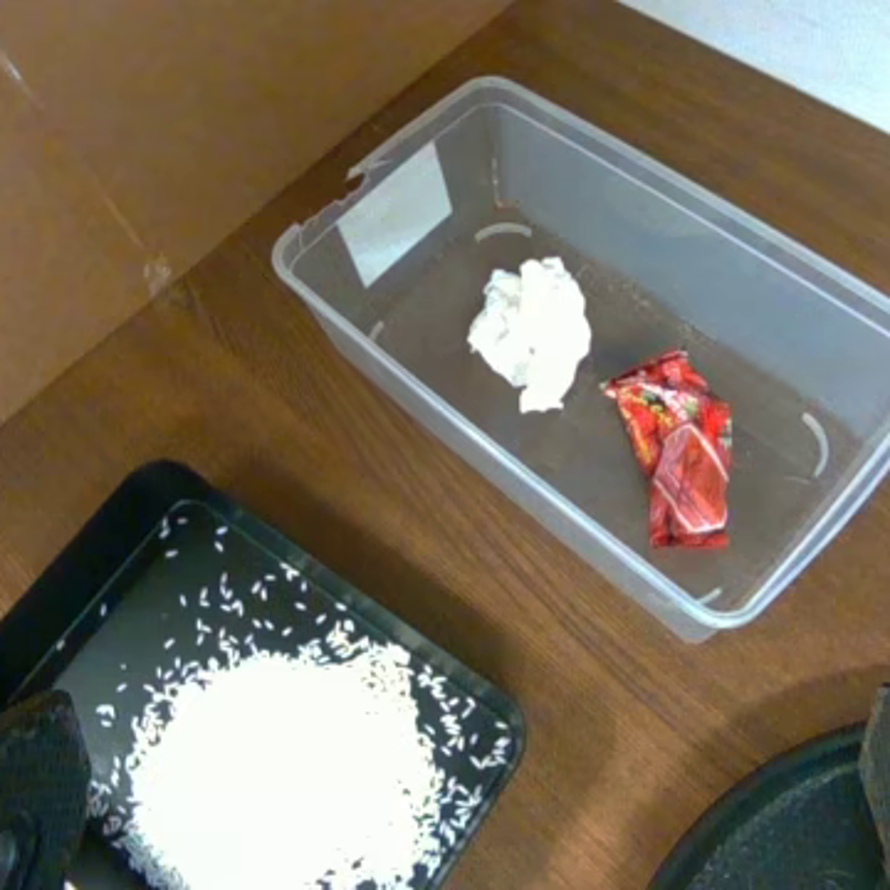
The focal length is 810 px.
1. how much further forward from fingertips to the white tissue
The axial distance from the jaws to the white tissue is 39.6 cm.
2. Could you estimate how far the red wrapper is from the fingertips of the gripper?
The red wrapper sits 36.5 cm from the gripper's fingertips.
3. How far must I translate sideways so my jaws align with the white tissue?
The left-right offset of the white tissue with respect to the end effector is 2.9 cm to the right.
